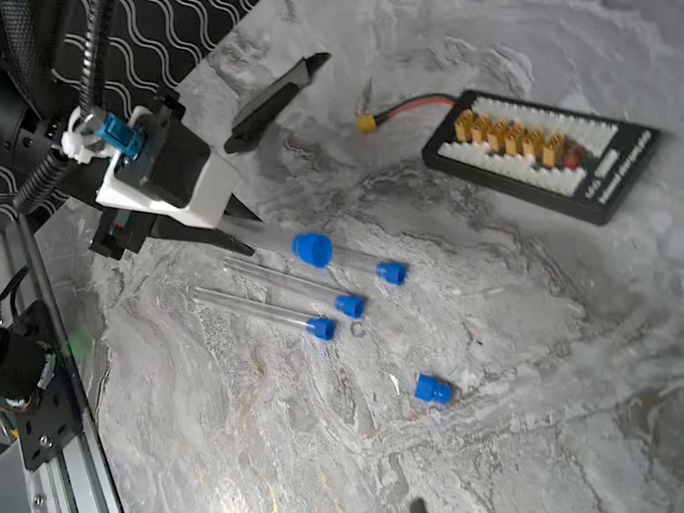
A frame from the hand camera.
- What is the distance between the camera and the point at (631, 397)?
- 30.2 cm
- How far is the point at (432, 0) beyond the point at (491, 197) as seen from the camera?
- 14.8 cm
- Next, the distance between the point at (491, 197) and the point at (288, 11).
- 41.4 cm
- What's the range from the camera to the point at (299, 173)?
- 48.8 cm
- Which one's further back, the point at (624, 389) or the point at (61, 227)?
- The point at (61, 227)
